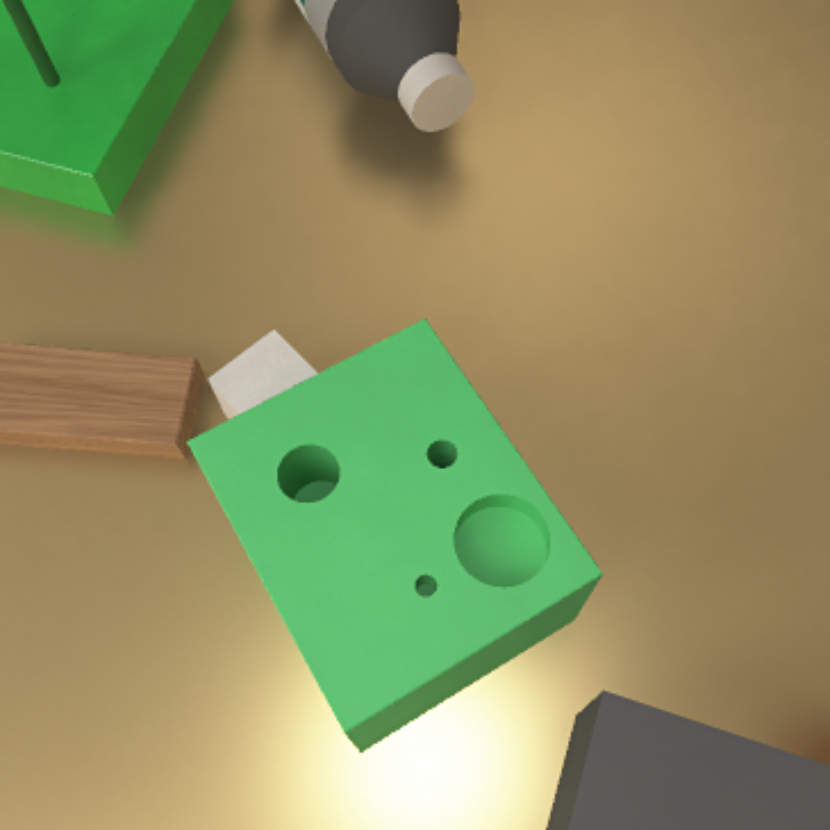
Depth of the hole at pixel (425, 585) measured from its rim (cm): 1
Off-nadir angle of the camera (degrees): 25
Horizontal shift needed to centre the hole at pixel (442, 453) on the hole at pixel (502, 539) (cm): 3
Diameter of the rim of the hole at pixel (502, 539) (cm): 3
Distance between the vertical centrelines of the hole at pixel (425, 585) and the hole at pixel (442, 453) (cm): 4
